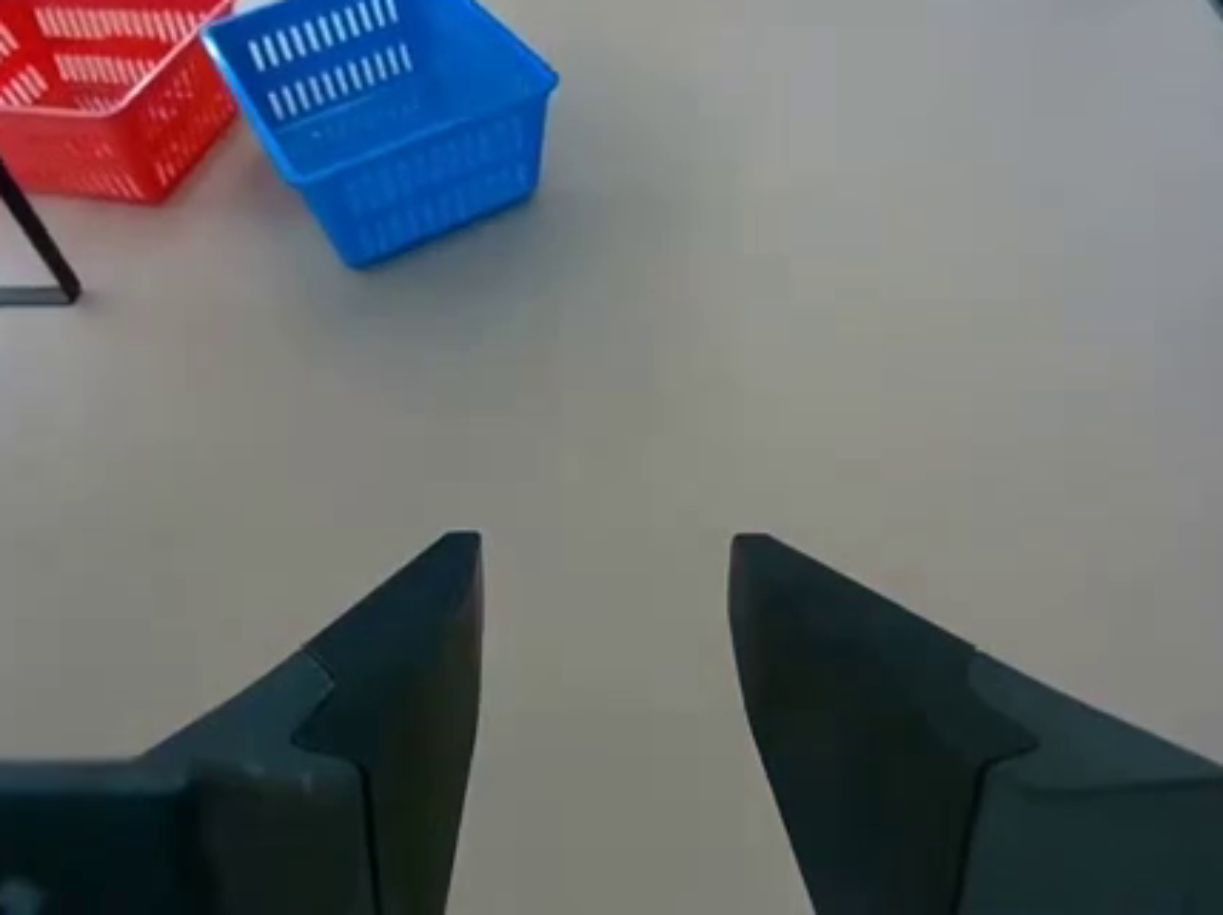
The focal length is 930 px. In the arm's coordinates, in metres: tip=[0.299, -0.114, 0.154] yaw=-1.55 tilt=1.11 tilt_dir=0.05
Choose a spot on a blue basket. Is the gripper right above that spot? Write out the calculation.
Blue basket: at (391, 89)
Where the gripper would land: below the image
Gap right in the image ≈ -0.086 m
Gap up in the image ≈ 0.385 m
Image right, in the arm's axes = (cos(yaw), sin(yaw)) = (cos(-1.55), sin(-1.55)) = (0.021, -1.000)
Image up, in the arm's axes = (-sin(yaw), cos(yaw)) = (1.000, 0.021)
Move = gap right · image right + gap up · image up = -0.086 · (0.021, -1.000) + 0.385 · (1.000, 0.021) = (0.383, 0.094) m
Goal = tip + move = (0.299, -0.114) + (0.383, 0.094) = (0.682, -0.020) m
Length of the move = √(0.383² + 0.094²) = 0.394 m
Lined up (within 0.02 m)? 0.394 ≥ 0.02, so no
